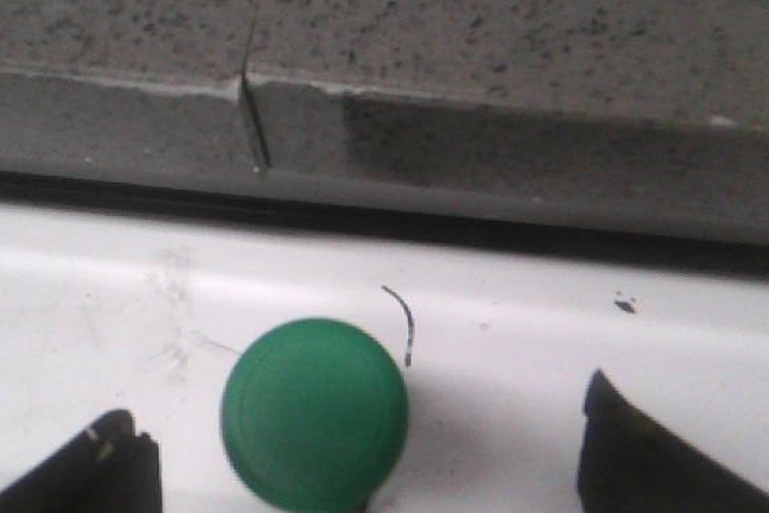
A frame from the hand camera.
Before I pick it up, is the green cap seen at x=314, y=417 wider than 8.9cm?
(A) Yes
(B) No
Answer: (B)
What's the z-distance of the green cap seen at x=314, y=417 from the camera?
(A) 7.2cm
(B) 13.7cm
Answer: (B)
